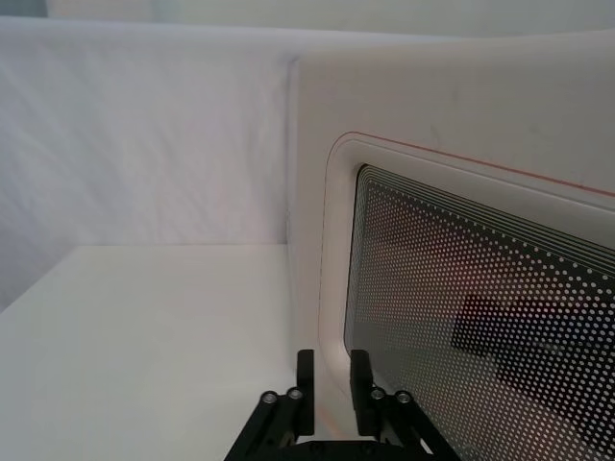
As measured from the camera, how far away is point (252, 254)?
546 mm

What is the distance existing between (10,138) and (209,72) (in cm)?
26.8

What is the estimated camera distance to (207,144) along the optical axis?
20.20 inches

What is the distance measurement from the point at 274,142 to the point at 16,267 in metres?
0.418

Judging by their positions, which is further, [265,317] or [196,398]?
[265,317]

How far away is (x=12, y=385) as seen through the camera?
1.025 feet

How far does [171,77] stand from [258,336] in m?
0.334

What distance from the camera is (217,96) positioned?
19.26 inches

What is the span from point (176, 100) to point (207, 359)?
0.325 m

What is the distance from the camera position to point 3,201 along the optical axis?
20.07 inches

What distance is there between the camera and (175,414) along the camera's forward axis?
0.300m

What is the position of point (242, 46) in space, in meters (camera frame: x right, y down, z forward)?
(-0.084, -0.227, 0.467)

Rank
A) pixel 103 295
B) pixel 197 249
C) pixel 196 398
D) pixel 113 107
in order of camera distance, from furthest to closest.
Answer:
pixel 197 249, pixel 113 107, pixel 103 295, pixel 196 398

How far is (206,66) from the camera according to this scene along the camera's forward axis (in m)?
0.472

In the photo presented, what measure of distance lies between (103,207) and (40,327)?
20.3cm

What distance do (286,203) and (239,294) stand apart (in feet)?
0.540

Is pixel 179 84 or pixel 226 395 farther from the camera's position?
pixel 179 84

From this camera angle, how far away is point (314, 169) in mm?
232

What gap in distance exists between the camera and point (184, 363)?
13.70 inches

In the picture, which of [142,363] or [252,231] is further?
[252,231]

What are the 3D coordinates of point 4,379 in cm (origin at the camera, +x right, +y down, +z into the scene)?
(-25.7, 12.5, 31.7)

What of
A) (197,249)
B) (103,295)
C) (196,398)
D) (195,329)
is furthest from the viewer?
(197,249)

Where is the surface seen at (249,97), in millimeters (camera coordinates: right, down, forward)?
(-80, -173, 494)
